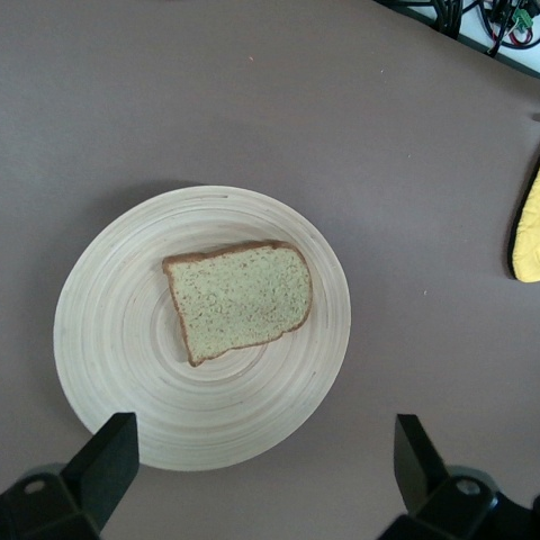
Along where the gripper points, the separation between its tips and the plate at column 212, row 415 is 31.5 cm.
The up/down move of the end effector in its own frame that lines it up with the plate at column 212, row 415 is 12.4 cm down.
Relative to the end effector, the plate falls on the left.
